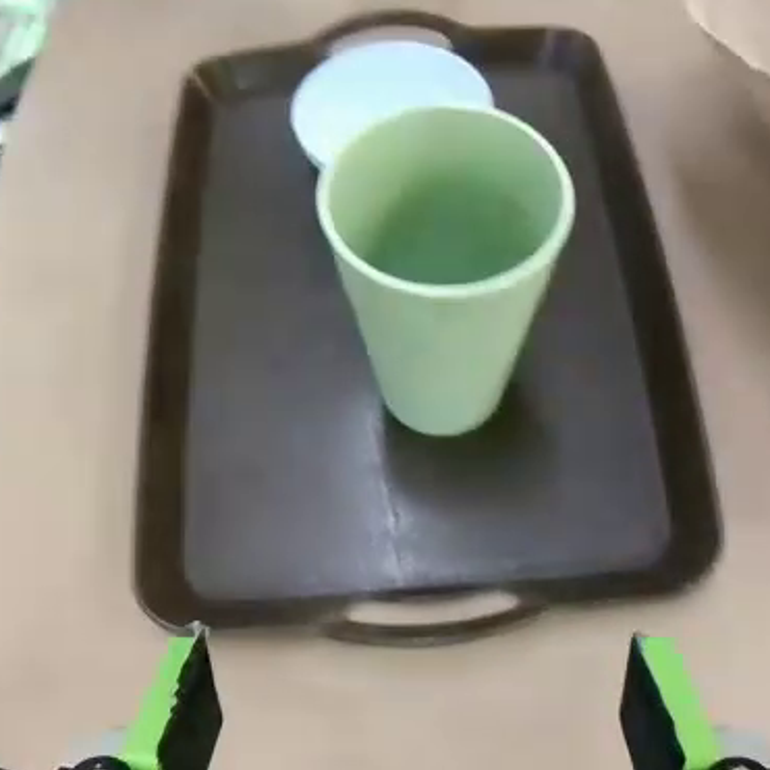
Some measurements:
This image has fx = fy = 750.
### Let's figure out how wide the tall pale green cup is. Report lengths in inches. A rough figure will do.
About 3 inches

